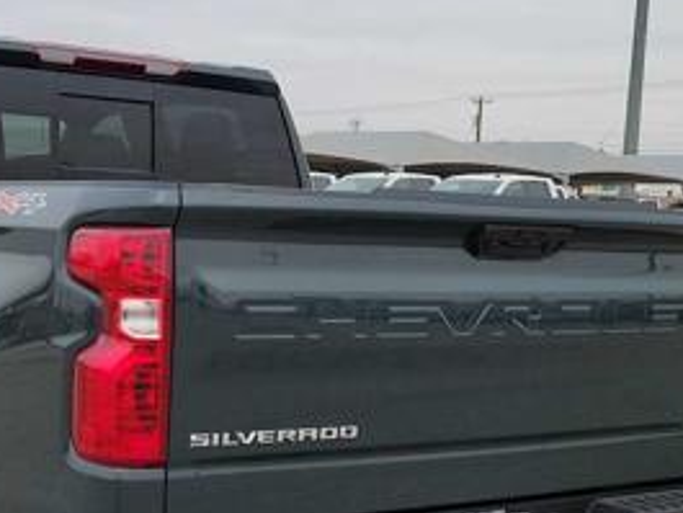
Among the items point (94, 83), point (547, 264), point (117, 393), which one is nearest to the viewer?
point (117, 393)

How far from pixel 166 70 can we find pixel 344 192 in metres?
2.17

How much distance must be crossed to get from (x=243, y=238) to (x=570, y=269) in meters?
0.92

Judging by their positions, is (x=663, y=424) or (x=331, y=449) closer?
(x=331, y=449)

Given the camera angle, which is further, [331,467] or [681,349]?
[681,349]

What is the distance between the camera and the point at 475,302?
2732 mm

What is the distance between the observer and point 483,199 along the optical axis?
2749 millimetres

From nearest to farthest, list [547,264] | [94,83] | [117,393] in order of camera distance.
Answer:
[117,393] < [547,264] < [94,83]

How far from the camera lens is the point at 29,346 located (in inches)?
95.6

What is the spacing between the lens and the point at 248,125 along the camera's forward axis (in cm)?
479

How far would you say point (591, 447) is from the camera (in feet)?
9.84

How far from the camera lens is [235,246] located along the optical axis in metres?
2.39

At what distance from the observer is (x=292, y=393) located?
8.08ft

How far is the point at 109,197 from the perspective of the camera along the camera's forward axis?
232 centimetres

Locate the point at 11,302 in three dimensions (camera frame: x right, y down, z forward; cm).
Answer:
(-69, 10, 249)

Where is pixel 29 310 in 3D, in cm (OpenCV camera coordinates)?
(-64, 11, 243)

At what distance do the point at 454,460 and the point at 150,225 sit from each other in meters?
0.92

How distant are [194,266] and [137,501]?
468 mm

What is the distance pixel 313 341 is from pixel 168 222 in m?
0.40

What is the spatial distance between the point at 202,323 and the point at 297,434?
0.33 metres

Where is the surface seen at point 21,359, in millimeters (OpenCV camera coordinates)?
(-661, 212, 2447)

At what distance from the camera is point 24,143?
4.17 m

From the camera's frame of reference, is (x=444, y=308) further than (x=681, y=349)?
No
